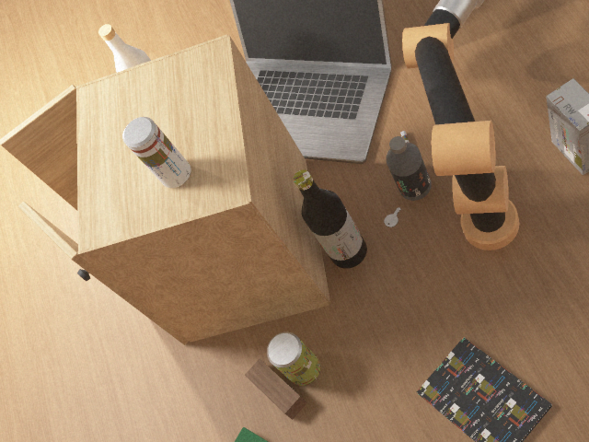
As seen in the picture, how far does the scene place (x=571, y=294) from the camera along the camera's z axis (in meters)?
1.525

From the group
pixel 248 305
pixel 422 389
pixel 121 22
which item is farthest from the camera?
pixel 121 22

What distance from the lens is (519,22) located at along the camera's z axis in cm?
182.0

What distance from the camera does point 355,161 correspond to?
178.3 centimetres

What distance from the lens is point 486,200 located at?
147.5cm

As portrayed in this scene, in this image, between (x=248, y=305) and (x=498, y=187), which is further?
(x=248, y=305)

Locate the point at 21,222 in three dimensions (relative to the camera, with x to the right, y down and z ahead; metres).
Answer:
(-0.641, 0.003, 2.018)

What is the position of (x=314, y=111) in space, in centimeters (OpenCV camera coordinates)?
(4.3, -23.7, 187.2)

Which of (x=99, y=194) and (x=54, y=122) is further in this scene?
(x=54, y=122)

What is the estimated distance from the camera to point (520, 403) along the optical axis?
1455mm

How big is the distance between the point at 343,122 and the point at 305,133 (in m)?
0.087

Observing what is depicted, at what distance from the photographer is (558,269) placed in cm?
155.3

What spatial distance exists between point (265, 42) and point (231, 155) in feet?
2.156

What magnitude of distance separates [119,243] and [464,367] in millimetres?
637

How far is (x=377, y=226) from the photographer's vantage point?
1.710 metres

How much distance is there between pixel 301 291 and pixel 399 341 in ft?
0.668

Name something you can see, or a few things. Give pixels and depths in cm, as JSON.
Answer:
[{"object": "can", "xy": [294, 358], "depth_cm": 150.6}]

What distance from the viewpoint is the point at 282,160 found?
1.604m
